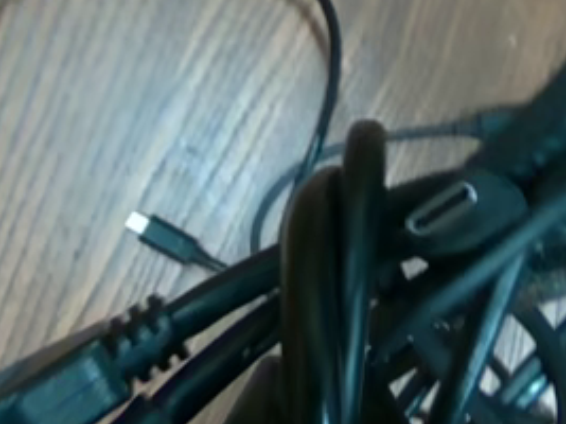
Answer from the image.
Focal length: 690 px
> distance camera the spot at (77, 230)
0.312 m.
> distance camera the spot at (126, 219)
0.313 m.
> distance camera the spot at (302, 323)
0.073 m.
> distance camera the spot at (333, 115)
0.319 m.
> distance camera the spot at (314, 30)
0.322 m.
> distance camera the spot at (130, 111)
0.317 m.
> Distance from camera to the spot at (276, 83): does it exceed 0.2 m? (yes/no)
Yes.
